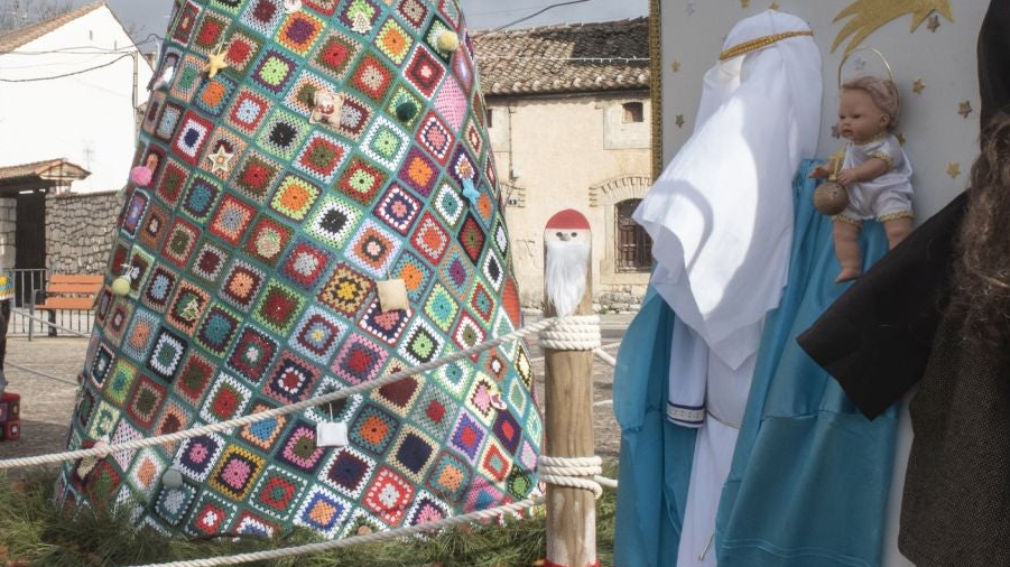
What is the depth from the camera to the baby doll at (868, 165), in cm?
243.6
